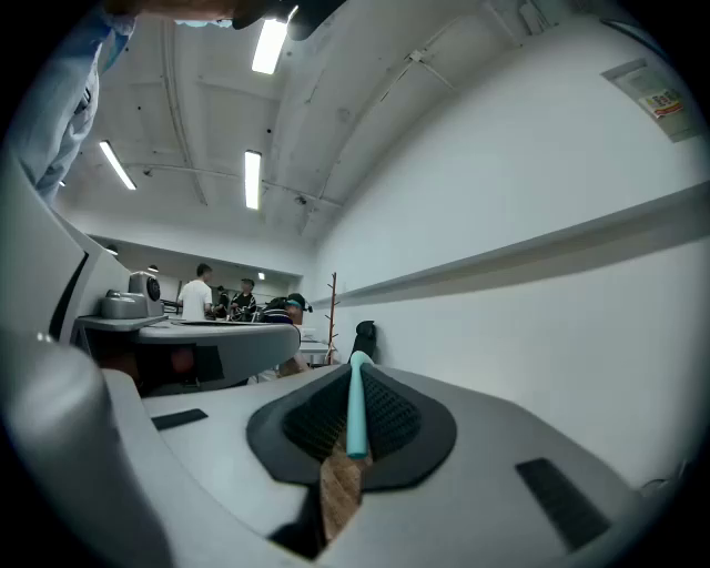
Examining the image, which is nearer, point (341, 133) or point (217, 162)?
point (341, 133)

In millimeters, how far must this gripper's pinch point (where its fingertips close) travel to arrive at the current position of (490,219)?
978

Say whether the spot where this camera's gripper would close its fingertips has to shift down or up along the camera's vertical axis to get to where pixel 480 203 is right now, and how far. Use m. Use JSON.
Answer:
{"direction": "up", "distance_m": 0.480}

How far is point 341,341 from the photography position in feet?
7.63

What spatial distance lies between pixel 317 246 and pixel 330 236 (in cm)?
81.0

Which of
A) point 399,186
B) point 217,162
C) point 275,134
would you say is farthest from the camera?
point 217,162

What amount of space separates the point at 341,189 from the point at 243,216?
259.3cm

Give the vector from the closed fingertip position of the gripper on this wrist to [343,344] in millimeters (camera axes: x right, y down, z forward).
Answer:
(-173, 817, 2127)

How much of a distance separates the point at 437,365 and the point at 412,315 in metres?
0.43

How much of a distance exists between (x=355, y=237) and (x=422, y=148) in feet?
4.01

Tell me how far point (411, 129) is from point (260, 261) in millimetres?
3654

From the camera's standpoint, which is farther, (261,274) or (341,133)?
(261,274)

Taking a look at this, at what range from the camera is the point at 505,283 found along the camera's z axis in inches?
28.34

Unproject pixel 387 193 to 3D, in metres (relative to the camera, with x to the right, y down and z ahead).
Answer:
(0.319, -0.897, 1.569)

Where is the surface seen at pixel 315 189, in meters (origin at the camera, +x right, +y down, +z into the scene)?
(-0.698, -1.593, 2.617)

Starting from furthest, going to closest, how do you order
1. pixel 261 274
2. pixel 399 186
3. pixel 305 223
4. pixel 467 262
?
pixel 261 274 > pixel 305 223 > pixel 399 186 > pixel 467 262

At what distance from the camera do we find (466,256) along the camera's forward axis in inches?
31.57

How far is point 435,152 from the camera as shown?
1.05m

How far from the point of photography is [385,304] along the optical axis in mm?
1601

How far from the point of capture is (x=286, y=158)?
6.527 ft

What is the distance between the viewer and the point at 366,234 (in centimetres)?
181.7

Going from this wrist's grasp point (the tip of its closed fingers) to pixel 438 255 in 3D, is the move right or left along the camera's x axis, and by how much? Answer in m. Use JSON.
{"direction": "right", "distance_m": 0.517}

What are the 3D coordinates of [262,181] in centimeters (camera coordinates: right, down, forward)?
(-149.0, -159.5, 221.7)

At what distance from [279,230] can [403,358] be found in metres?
3.79

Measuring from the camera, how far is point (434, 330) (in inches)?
42.47

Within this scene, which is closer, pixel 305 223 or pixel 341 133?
pixel 341 133

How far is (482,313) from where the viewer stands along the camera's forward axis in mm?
813
